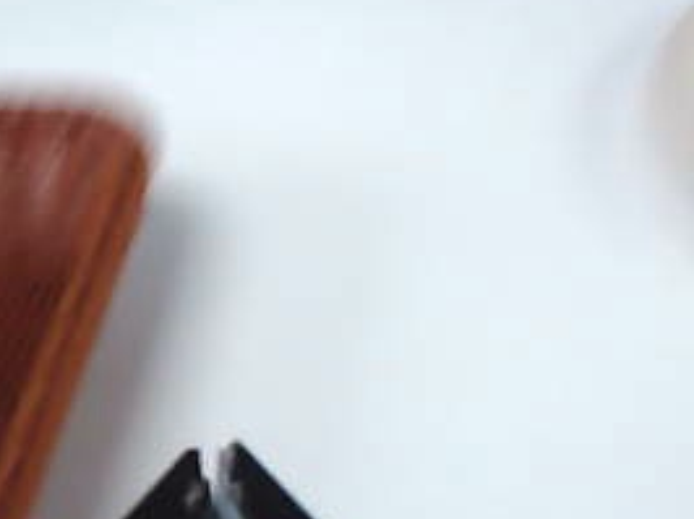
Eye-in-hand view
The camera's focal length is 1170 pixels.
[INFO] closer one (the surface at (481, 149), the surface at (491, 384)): the surface at (491, 384)
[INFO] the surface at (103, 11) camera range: 56.8 cm
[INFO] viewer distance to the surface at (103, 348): 41.8 cm
